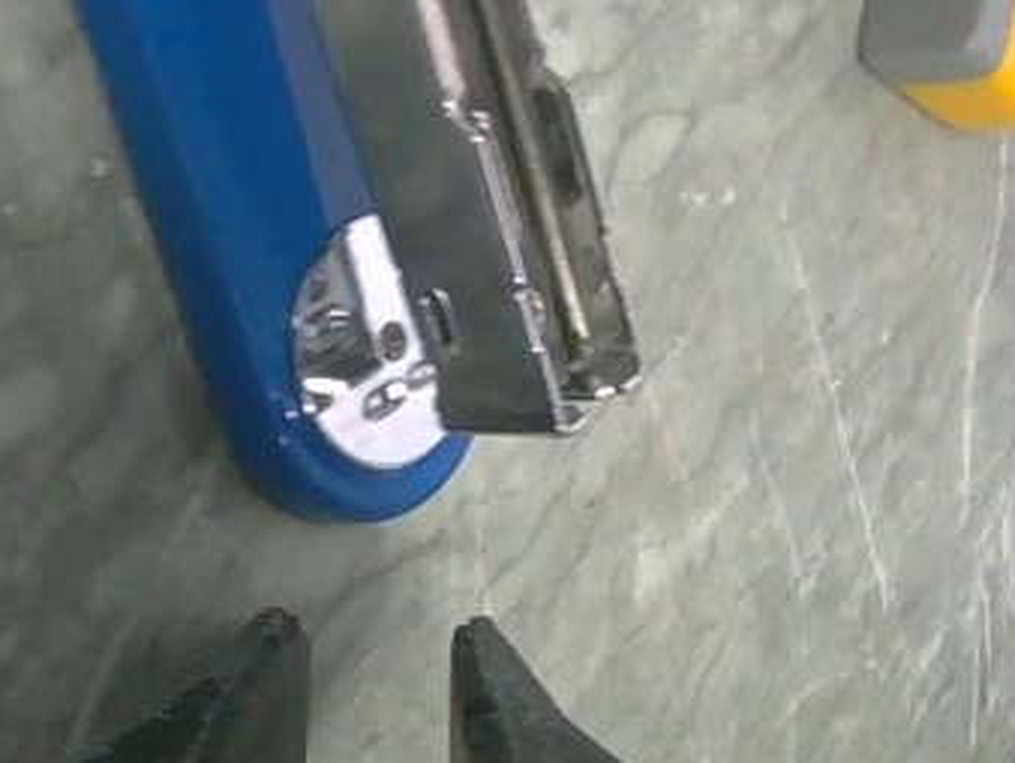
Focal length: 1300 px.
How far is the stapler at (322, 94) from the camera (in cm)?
12.7
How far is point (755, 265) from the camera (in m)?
0.209
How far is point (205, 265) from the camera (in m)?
0.132
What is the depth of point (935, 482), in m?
0.261
